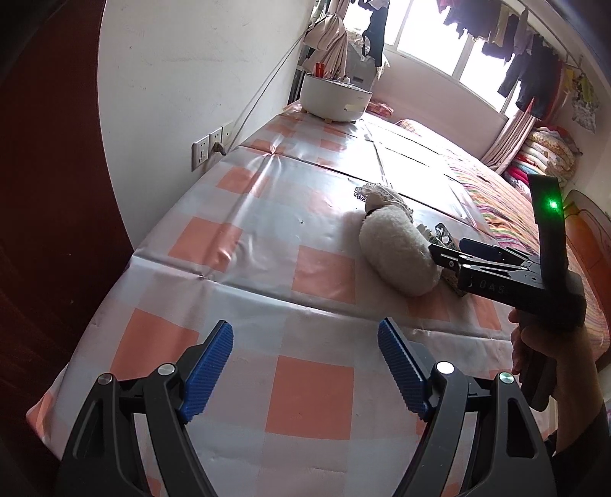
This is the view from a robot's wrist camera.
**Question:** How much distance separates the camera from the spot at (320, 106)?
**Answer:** 52 centimeters

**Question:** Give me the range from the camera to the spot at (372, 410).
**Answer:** 14 centimeters

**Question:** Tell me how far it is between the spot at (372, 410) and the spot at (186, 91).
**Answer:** 64 centimeters

